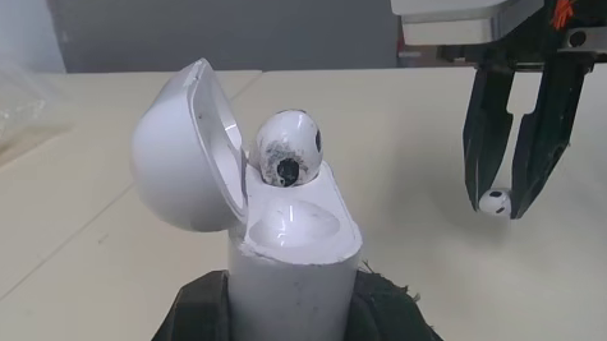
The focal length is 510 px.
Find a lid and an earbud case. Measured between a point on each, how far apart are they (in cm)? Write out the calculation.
Lid: pixel (188, 161), depth: about 7.1 cm
Earbud case: pixel (294, 238), depth: about 7.4 cm
Difference across the image: about 1.9 cm
Depth difference = 7.4 - 7.1 = 0.3 cm
Distance = sqrt(difference across the image^2 + depth difference^2) = sqrt(1.9^2 + 0.3^2) = 1.9 cm
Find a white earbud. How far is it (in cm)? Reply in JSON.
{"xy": [495, 203], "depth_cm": 23.6}
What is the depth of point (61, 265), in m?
0.309
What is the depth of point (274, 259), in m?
0.071
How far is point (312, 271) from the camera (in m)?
0.071
